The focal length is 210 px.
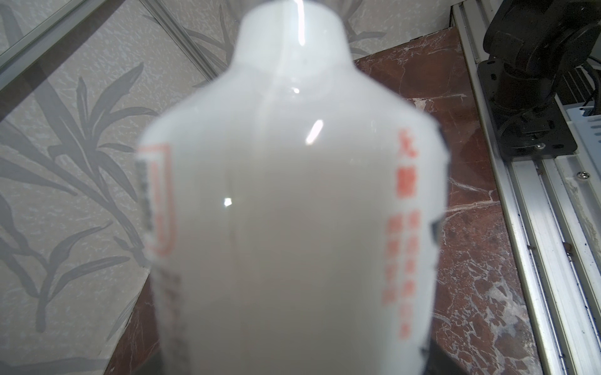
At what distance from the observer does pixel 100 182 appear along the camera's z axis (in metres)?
0.495

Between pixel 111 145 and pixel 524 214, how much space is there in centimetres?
80.1

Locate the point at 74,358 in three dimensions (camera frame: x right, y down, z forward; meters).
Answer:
(-0.470, 0.336, 0.438)

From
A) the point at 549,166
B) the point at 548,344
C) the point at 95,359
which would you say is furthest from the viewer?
the point at 95,359

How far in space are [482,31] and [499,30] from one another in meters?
0.246

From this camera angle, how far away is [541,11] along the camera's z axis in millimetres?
220

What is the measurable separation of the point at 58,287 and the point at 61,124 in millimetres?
318

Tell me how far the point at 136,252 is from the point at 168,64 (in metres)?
0.528

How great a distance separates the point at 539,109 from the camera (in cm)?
29.9

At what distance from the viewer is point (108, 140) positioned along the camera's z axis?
51.5 cm

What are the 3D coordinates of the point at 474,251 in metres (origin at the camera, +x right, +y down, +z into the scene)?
(0.226, 0.079, 0.273)

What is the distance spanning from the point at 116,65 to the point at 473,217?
0.819 meters

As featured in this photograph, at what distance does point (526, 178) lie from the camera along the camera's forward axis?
284 mm

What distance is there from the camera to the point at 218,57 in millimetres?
726

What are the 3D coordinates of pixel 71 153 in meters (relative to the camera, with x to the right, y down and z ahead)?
(-0.496, -0.067, 0.457)

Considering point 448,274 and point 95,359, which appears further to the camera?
point 95,359

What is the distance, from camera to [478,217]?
0.288 metres

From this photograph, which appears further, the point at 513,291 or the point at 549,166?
the point at 549,166

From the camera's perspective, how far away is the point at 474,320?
0.799ft

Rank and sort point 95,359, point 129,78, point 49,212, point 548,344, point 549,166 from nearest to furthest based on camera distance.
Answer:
point 548,344 → point 549,166 → point 49,212 → point 95,359 → point 129,78

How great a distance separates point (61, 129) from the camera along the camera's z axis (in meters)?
0.447

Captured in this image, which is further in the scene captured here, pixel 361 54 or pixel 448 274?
pixel 361 54

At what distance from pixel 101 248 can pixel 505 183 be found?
78.5cm
